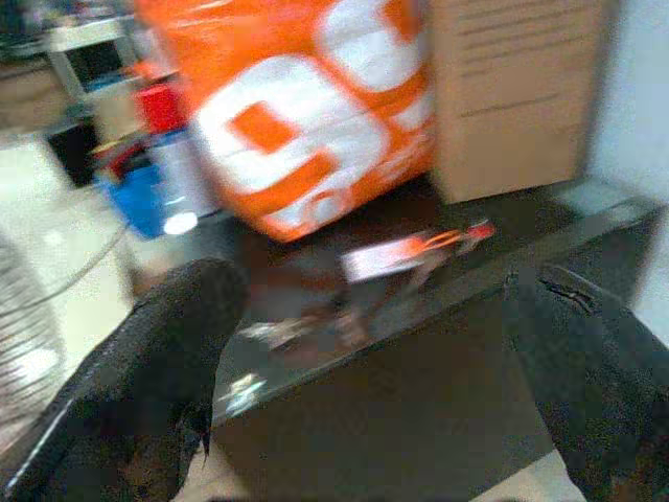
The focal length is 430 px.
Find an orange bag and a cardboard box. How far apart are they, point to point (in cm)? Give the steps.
Orange bag: pixel (314, 105), depth: about 44.9 cm
Cardboard box: pixel (512, 90), depth: about 45.5 cm
Gap across the image: about 21.3 cm
Depth gap = 45.5 - 44.9 = 0.6 cm
Total distance = sqrt(gap across the image^2 + depth gap^2) = sqrt(21.3^2 + 0.6^2) = 21.3 cm
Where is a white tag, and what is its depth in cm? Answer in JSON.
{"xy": [372, 258], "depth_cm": 47.2}
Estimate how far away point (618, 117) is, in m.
0.51
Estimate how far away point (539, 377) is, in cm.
8.5
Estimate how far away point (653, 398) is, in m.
0.06
